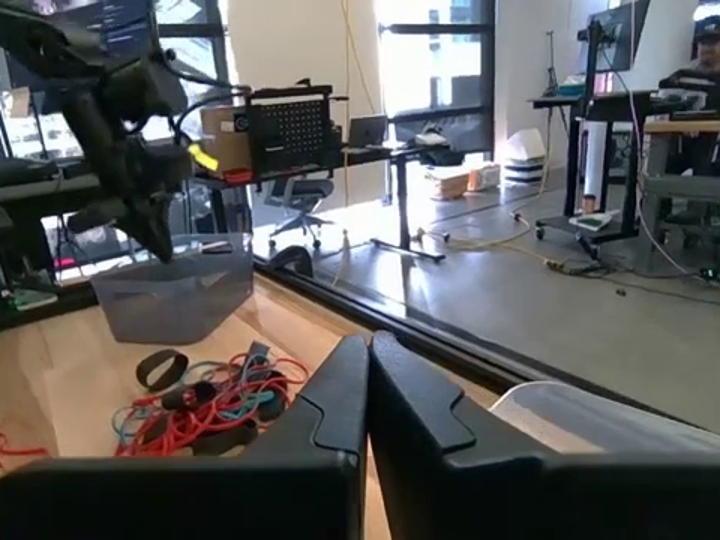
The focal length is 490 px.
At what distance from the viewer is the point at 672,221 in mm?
3183

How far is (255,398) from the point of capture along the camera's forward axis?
398 millimetres

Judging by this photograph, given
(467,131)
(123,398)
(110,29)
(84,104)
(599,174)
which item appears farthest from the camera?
(467,131)

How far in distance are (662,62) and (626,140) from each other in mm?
555

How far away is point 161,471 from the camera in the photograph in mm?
34

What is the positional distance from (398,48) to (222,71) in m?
1.83

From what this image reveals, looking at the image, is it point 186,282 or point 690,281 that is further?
point 690,281

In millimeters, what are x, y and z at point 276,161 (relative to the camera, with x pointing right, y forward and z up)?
(-431, 2462, 555)

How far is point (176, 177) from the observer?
0.54 m

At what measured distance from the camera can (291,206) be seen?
346.9 cm

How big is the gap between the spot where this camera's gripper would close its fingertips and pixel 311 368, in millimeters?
377

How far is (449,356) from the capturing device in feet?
1.53

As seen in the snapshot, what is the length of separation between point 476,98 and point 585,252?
8.384 feet

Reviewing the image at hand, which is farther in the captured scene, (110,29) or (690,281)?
(690,281)

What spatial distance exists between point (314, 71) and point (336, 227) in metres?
1.24

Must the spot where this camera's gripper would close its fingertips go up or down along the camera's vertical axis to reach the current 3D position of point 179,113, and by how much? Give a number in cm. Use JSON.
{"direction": "up", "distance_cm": 18.5}

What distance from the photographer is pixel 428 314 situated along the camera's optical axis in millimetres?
2634

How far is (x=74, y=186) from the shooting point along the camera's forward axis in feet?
3.02

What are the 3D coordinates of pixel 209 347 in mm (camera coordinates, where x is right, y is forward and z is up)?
(-169, 530, -86)

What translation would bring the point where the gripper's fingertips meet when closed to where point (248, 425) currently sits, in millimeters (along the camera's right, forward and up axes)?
(-89, 260, -101)

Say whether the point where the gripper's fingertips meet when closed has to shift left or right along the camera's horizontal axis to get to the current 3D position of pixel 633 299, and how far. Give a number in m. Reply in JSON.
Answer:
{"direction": "right", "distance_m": 1.420}

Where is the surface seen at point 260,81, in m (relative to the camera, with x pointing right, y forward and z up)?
(-0.747, 3.559, 1.396)

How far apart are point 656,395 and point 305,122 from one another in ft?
6.34

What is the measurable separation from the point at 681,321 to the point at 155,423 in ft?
8.53

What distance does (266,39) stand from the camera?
3526mm

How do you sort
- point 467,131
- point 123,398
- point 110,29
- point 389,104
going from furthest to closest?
point 467,131 > point 389,104 > point 110,29 > point 123,398

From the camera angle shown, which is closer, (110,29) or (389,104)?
(110,29)
